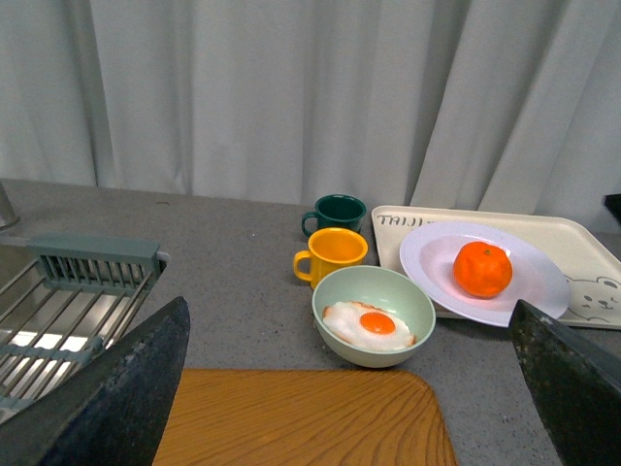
Prompt: Project the fingertip-to-pale green bowl at pixel (335, 291) vector onto the approach axis: how long is it? Use inches.
Response: around 11.4 in

